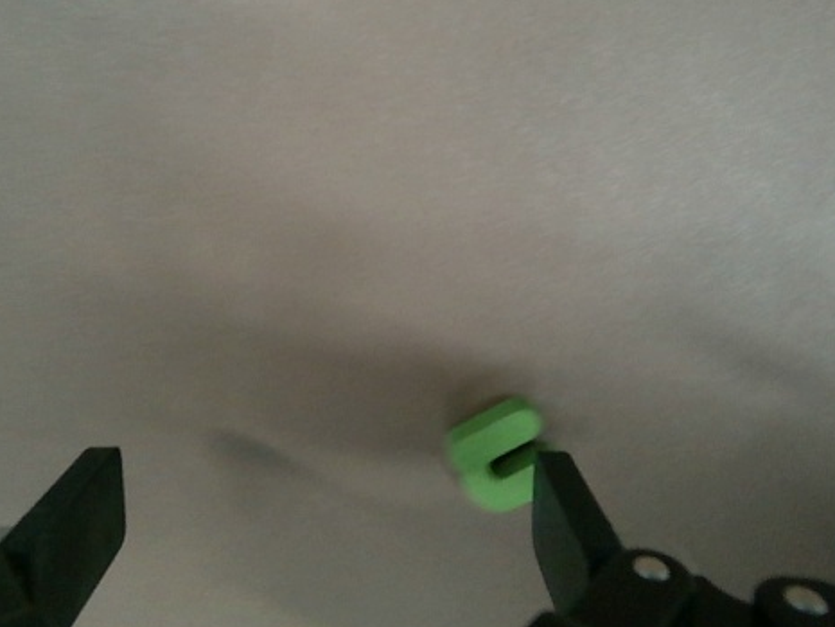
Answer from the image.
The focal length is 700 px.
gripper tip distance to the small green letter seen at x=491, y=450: 40 millimetres
